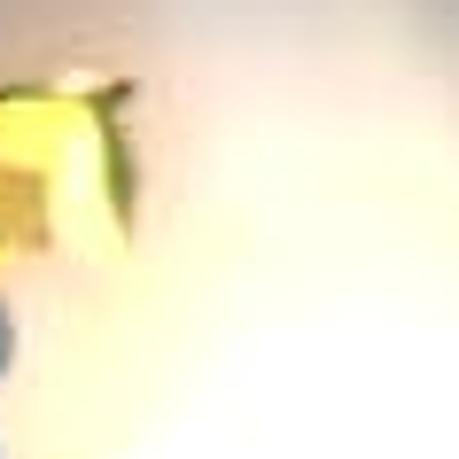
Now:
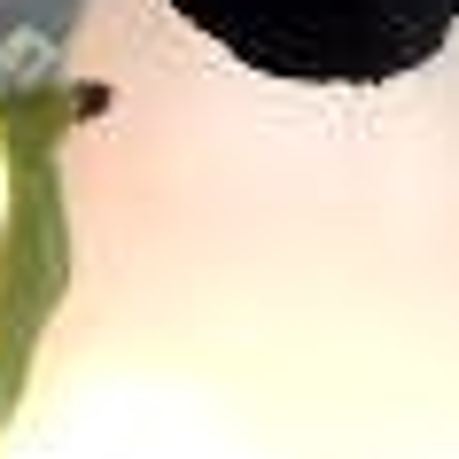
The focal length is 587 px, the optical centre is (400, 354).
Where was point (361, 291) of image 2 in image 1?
[327, 145]
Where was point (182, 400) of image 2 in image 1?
[241, 221]
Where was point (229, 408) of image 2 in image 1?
[268, 221]
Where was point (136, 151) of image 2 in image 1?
[182, 104]
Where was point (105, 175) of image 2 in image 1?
[169, 119]
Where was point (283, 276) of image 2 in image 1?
[279, 146]
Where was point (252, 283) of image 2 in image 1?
[263, 154]
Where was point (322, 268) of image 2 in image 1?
[300, 137]
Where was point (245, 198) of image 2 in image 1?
[246, 112]
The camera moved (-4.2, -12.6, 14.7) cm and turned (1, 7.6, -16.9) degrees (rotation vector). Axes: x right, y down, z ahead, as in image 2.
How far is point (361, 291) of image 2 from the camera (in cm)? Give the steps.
In image 1: (327, 145)
Lens distortion: too large to triangulate
Estimated depth ≈ 23.3 cm
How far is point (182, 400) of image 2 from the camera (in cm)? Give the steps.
In image 1: (241, 221)
Lens distortion: too large to triangulate
Estimated depth ≈ 20.0 cm
